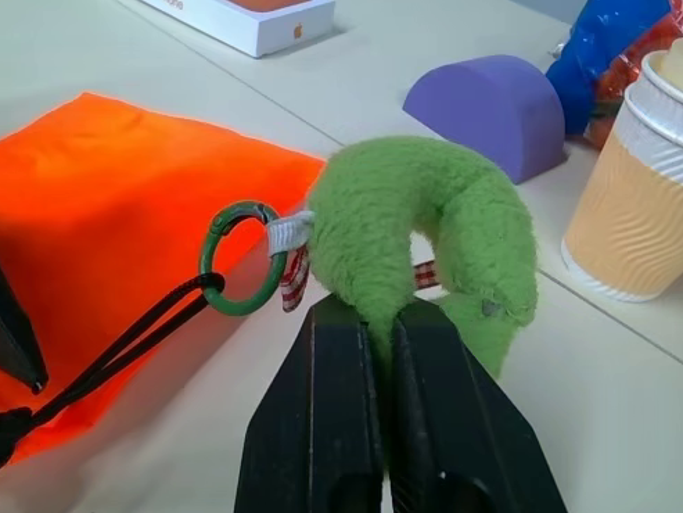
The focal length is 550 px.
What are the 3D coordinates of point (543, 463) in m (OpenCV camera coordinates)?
(0.023, 0.024, 0.063)

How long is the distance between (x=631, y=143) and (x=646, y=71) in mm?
30

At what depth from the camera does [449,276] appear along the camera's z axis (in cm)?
10.9

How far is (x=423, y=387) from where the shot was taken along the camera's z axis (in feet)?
0.22

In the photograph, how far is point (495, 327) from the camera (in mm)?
103

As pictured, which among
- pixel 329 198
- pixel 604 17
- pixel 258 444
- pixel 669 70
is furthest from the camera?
pixel 604 17

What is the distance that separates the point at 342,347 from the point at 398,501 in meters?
0.02

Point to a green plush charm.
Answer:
(428, 243)

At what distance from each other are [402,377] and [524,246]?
0.174 ft

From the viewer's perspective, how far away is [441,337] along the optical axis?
0.08 m

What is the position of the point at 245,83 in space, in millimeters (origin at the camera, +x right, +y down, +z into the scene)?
(-68, -122, 389)

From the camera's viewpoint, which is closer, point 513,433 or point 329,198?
point 513,433

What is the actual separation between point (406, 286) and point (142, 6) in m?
0.47

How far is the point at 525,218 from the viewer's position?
0.12 metres

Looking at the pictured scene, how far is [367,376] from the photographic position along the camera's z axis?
0.231 feet

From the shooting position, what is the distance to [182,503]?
162 mm

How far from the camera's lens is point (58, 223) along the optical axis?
0.21 metres

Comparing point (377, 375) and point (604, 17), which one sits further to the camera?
point (604, 17)
